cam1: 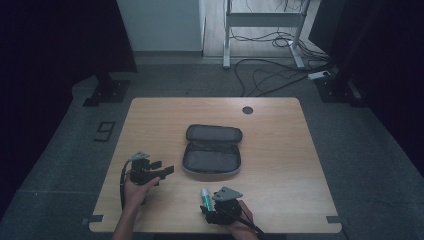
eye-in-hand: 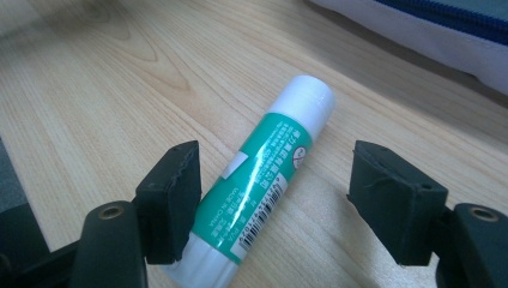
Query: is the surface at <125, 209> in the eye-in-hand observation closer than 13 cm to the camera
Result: yes
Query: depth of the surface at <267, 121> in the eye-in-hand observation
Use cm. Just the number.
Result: 11.2
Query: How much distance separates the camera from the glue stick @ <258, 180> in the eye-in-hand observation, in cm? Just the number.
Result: 10.0
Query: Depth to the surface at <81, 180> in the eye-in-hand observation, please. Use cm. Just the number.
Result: 13.0
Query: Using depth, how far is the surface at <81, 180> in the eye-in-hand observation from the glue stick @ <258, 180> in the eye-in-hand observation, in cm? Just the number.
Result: 9.3
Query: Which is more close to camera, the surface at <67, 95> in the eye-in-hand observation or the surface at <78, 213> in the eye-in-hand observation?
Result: surface at <78, 213> in the eye-in-hand observation
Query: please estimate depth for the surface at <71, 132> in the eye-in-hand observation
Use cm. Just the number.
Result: 14.8
